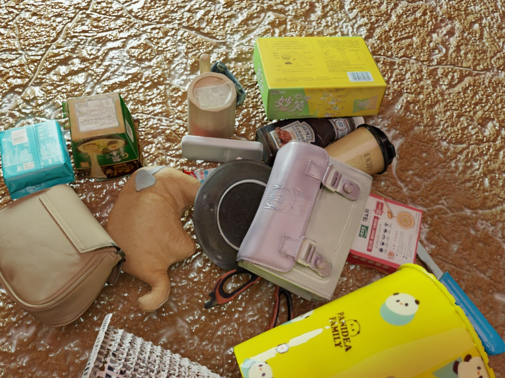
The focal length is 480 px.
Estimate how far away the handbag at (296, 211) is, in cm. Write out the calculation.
Endpoints: (324, 149), (271, 282)
Actual size ≈ 20.8 cm
Apparent size = √((324 - 271)² + (282 - 149)²) = 143 px
Distance = focal length × actual size / apparent size = 480 × 20.8 / 143 = 69.8 cm
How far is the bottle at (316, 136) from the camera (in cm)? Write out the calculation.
Endpoints: (263, 152), (363, 117)
Actual size ≈ 18.7 cm
Apparent size = √((363 - 263)² + (152 - 117)²) = 106 px
Distance = focal length × actual size / apparent size = 480 × 18.7 / 106 = 84.7 cm
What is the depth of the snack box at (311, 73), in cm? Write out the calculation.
Endpoints: (258, 85), (385, 81)
Actual size ≈ 22.9 cm
Apparent size = √((385 - 258)² + (85 - 81)²) = 127 px
Distance = focal length × actual size / apparent size = 480 × 22.9 / 127 = 86.6 cm
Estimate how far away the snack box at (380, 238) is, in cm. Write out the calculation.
Endpoints: (399, 202), (377, 270)
Actual size ≈ 11.6 cm
Apparent size = √((399 - 377)² + (270 - 202)²) = 71 px
Distance = focal length × actual size / apparent size = 480 × 11.6 / 71 = 78.4 cm
